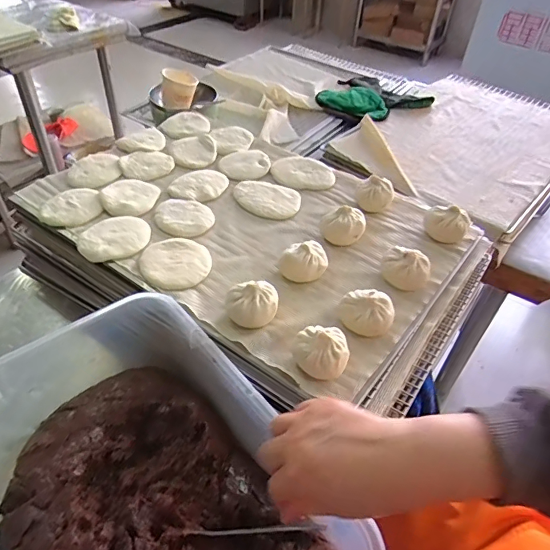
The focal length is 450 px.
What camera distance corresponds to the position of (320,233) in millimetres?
652

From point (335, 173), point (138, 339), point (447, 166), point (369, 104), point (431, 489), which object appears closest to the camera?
point (431, 489)

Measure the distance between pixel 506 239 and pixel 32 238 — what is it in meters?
0.76

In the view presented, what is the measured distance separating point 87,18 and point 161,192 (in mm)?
1376

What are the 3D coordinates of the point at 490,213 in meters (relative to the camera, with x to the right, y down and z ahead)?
(0.373, -0.106, 0.785)

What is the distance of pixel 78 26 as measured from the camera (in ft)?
5.22

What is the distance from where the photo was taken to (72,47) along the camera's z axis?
5.219 feet

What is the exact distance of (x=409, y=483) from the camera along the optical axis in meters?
0.32

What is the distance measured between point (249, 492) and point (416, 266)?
322 millimetres

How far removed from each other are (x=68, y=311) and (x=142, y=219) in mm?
178

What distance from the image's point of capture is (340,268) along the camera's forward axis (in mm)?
606

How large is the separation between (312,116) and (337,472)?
3.041 ft

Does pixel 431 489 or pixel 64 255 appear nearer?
pixel 431 489

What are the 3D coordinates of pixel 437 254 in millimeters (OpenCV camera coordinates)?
(228, -29, 636)

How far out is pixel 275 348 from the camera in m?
0.50

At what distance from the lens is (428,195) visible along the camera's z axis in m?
0.83

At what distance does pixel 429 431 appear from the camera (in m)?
0.32

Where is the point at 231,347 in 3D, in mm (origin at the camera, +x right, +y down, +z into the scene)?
(-48, 81, 510)

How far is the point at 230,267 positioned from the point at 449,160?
560 mm

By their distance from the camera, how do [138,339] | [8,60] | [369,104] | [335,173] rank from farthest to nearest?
[8,60]
[369,104]
[335,173]
[138,339]

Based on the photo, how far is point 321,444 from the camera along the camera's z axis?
13.23 inches

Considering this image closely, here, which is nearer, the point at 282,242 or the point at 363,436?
the point at 363,436

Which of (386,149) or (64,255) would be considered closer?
(64,255)
